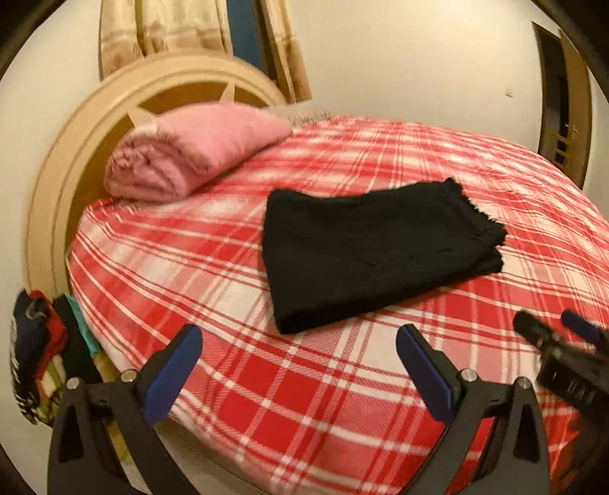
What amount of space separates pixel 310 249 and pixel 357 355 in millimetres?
114

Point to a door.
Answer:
(578, 111)

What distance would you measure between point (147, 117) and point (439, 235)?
1.015 metres

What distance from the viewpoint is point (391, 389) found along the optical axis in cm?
15.5

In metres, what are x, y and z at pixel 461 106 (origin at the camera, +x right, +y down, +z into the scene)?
(1.335, -1.256, 1.233)

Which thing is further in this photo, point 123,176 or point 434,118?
point 434,118

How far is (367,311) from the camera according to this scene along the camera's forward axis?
202 millimetres

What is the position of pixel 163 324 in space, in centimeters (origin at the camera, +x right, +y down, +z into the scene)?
(-16.0, 7.7, 23.7)

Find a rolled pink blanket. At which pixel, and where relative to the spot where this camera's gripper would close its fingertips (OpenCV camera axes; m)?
(190, 156), offset (-0.226, -0.252, 0.288)

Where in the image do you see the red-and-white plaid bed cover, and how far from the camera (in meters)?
[289,399], 0.167 meters

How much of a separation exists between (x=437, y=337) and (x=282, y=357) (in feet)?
0.461

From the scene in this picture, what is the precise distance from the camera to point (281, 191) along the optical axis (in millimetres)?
328

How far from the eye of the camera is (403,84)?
126.4 centimetres

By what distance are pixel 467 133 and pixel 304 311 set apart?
4.655ft

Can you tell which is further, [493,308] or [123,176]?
[123,176]

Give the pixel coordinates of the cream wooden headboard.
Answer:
(76, 152)

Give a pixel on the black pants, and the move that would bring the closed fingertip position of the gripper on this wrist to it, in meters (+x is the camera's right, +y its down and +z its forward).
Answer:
(375,251), offset (0.079, -0.044, 0.096)

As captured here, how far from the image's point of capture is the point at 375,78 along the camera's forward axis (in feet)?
4.247

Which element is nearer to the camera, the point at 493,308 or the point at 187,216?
the point at 493,308

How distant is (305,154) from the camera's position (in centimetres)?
60.2

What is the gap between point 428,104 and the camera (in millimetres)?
1313

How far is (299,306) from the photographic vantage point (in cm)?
19.5
